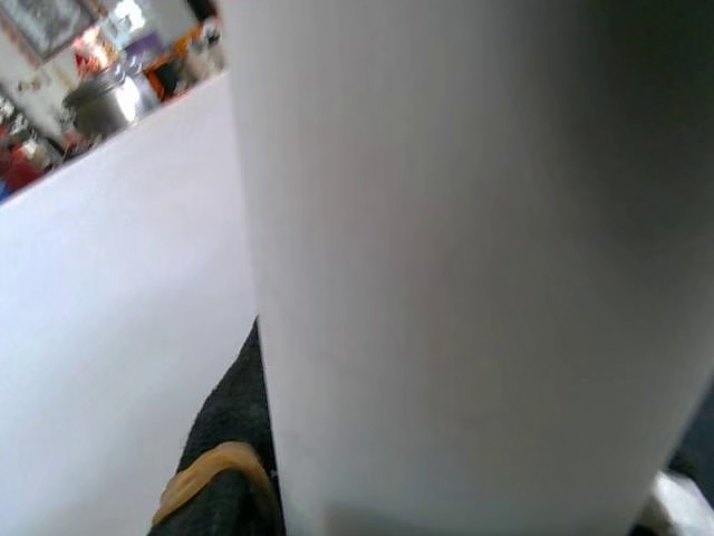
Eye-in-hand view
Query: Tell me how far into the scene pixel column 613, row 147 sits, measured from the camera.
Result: 46 millimetres
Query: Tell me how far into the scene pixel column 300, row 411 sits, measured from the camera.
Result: 65 millimetres
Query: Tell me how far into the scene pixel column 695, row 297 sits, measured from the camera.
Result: 52 millimetres
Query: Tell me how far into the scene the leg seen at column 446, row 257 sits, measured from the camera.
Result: 50 millimetres
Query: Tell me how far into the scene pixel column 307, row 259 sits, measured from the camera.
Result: 55 millimetres
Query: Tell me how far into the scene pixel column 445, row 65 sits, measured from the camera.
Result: 44 millimetres
